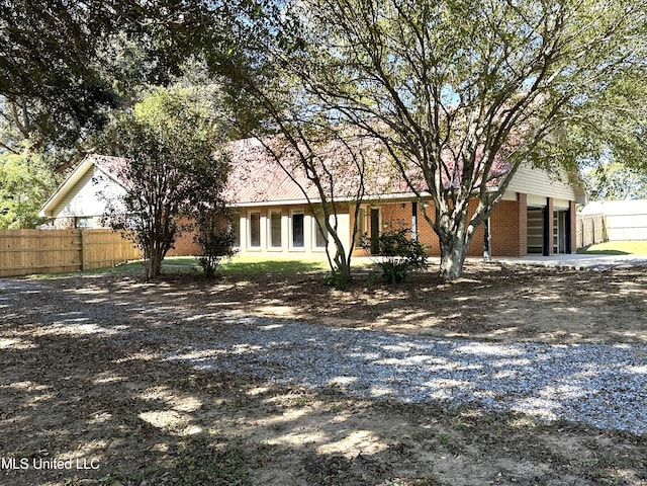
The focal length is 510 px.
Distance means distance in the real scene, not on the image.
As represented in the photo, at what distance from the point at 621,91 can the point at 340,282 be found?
287 inches

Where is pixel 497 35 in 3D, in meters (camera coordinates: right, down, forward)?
(3.38, -4.01, 9.86)

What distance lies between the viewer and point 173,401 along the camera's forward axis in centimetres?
424

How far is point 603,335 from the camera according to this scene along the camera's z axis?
21.2 ft

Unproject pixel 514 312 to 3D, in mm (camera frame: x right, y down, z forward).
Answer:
(3032, 1102, 8086)

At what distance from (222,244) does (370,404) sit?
10366 mm

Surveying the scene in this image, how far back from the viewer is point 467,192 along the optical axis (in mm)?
11914

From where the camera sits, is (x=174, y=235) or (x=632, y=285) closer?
(x=632, y=285)

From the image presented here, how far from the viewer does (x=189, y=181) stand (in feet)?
43.8

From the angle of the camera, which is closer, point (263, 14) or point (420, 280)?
point (263, 14)

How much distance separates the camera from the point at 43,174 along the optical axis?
1006 inches

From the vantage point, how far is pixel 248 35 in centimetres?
793

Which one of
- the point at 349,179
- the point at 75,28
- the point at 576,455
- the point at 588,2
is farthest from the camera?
the point at 349,179

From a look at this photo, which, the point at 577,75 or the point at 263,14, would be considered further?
the point at 577,75

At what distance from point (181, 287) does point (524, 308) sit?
8.20 meters

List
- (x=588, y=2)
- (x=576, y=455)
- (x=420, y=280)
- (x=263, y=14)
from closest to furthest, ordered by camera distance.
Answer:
(x=576, y=455) → (x=263, y=14) → (x=588, y=2) → (x=420, y=280)

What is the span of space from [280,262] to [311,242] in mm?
3619

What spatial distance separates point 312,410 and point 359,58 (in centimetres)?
783

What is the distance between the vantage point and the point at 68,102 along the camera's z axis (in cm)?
896

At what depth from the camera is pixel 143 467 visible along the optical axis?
10.0ft

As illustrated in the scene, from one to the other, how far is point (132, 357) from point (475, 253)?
1653 centimetres

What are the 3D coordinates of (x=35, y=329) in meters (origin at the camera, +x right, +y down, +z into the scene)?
(-4.28, 1.29, 7.57)

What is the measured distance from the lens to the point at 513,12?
9664 millimetres
